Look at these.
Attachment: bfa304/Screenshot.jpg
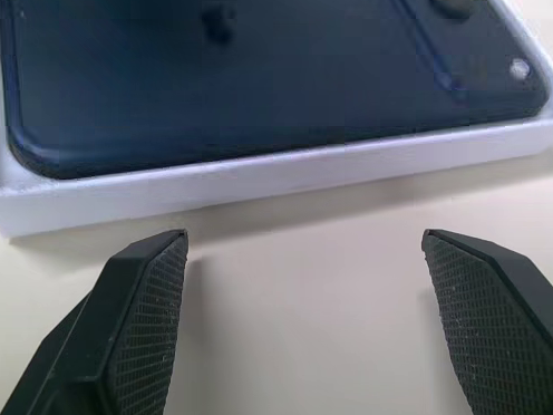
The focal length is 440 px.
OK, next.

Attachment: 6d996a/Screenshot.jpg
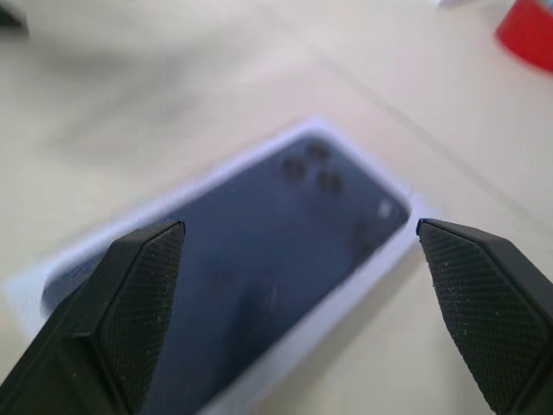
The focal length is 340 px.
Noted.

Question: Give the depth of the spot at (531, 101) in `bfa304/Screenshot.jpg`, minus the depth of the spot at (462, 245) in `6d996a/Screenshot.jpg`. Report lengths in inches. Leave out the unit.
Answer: 2.5

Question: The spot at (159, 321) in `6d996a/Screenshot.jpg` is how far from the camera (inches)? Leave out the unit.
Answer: 3.1

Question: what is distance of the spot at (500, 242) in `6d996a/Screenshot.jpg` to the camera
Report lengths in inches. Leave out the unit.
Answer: 2.9

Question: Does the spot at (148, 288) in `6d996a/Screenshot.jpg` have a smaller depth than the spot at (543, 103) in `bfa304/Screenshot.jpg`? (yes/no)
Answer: Yes

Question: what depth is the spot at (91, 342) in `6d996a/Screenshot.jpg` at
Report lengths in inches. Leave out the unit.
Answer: 2.1

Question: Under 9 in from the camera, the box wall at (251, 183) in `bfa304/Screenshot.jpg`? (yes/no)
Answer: Yes

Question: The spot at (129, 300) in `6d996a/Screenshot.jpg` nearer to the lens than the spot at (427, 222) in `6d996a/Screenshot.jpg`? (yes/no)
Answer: Yes

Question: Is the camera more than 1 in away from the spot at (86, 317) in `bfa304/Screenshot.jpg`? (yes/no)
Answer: Yes

